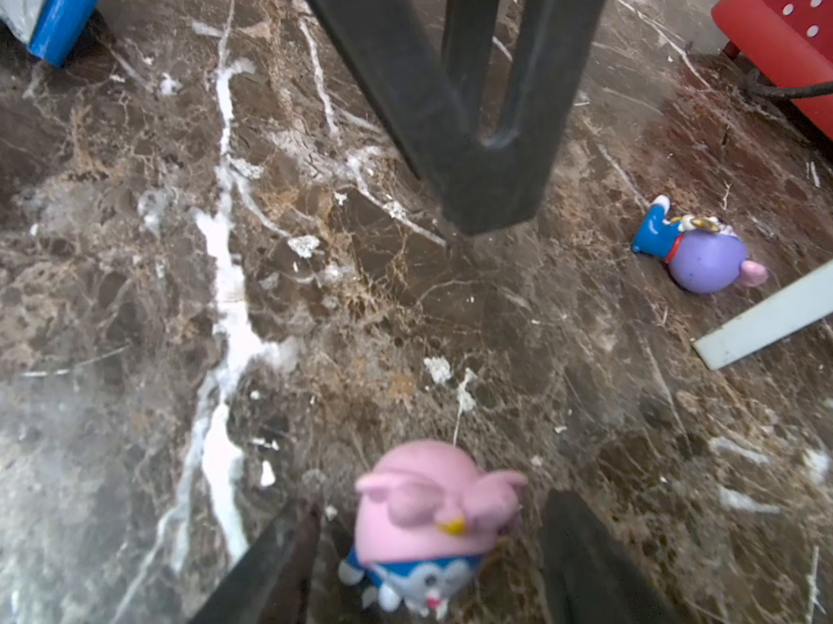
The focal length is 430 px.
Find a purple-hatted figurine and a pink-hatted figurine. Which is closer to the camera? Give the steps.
Purple-hatted figurine: pixel (699, 247), depth ≈ 17.6 cm
Pink-hatted figurine: pixel (436, 511), depth ≈ 8.3 cm
Compare the depths: 8.3 < 17.6
Closer: pink-hatted figurine
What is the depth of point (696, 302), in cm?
19.2
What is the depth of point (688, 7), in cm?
38.3
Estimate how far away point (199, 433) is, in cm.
11.8
